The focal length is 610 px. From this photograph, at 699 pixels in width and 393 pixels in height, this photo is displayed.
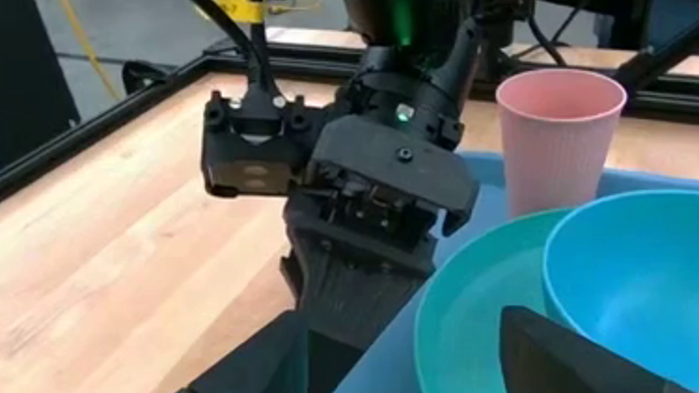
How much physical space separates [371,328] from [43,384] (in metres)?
0.256

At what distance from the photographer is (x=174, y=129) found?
681mm

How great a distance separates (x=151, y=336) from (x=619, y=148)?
429 mm

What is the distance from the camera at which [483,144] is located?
58.3 cm

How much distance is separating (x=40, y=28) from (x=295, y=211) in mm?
2662

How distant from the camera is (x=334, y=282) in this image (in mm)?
237

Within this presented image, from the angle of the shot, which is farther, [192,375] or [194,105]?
[194,105]

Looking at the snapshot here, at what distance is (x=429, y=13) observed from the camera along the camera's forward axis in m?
0.245

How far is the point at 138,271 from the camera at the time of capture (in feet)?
1.529

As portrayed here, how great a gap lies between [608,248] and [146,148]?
1.585 ft

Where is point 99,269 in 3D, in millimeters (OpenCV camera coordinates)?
(-198, 58, 473)

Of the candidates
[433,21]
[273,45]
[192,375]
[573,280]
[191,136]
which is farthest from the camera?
[273,45]

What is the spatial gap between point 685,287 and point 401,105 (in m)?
0.201

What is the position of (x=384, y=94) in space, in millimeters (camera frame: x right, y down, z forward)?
(15, -44, 264)

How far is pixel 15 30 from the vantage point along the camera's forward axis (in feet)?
7.810

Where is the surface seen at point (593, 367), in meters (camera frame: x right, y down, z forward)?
(0.032, 0.023, 0.078)

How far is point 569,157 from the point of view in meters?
0.388

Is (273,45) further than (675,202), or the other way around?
(273,45)

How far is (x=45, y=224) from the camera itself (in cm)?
53.8

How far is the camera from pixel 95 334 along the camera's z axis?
41.1cm

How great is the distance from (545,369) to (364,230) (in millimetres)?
147

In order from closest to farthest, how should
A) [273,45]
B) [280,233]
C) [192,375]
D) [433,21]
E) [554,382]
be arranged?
[554,382] → [433,21] → [192,375] → [280,233] → [273,45]

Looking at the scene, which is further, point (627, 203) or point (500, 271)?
point (500, 271)
